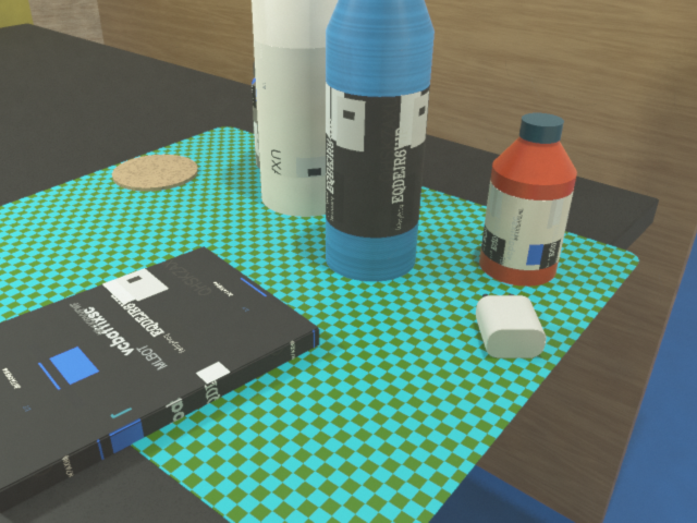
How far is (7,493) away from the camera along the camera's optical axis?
34.0 centimetres

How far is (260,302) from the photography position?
485 mm

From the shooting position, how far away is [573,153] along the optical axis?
908 mm

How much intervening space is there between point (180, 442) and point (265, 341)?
89 millimetres

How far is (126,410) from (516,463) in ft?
3.130

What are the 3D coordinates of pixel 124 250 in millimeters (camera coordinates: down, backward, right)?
(-10, -575, -193)

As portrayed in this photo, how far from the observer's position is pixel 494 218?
0.526 meters

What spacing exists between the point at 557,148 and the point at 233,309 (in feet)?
0.859

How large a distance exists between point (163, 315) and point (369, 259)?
162 mm

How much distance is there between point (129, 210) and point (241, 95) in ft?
1.216

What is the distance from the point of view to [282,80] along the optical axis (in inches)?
22.46

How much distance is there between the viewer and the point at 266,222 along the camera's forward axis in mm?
622

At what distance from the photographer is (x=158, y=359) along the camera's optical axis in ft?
1.405

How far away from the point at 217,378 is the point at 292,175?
25.2 centimetres

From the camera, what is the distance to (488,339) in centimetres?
45.2

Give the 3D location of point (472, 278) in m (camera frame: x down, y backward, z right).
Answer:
(0.014, -0.547, 0.099)

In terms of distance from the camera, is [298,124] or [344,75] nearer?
[344,75]

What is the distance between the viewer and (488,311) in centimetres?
46.8

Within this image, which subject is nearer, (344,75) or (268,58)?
(344,75)

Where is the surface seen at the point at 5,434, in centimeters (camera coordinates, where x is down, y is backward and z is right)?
(9.6, -36.9, -19.1)
